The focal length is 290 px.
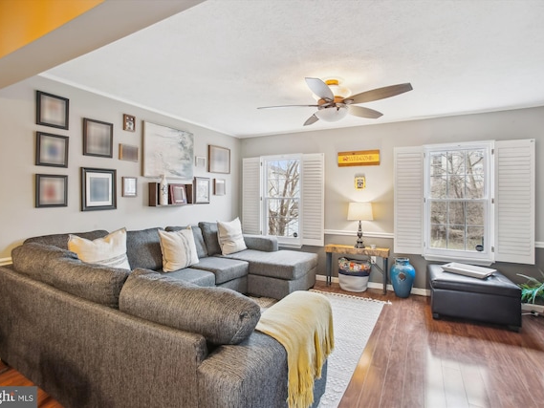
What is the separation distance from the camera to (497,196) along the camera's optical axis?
3.65m

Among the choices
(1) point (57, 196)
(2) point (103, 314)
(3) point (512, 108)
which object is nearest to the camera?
(2) point (103, 314)

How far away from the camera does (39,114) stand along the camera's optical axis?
277cm

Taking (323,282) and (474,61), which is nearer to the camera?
(474,61)

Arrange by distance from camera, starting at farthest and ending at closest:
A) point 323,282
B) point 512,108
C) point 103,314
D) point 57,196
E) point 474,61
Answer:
point 323,282, point 512,108, point 57,196, point 474,61, point 103,314

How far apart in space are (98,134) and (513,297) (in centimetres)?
471

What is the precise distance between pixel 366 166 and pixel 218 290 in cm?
369

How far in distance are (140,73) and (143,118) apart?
1.08 meters

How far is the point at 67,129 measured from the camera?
2978 millimetres

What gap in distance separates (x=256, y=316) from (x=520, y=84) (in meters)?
3.46

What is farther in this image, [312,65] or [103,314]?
[312,65]

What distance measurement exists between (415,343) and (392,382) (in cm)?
75

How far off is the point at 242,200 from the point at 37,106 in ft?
10.8

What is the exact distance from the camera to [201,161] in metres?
4.67

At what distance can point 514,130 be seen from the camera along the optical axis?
3.64 m

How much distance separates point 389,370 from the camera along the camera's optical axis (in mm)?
2340

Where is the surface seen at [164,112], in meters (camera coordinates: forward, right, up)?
(4.00, -1.44, 1.24)

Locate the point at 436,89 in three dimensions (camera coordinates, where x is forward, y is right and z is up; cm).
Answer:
(305, 172, 120)

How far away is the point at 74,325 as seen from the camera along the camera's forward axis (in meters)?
1.67

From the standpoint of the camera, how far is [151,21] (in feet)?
4.69

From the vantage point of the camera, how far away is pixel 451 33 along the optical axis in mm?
2014

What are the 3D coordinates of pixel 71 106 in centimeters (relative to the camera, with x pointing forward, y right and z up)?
(301, -202, 98)

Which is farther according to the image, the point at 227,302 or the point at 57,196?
the point at 57,196
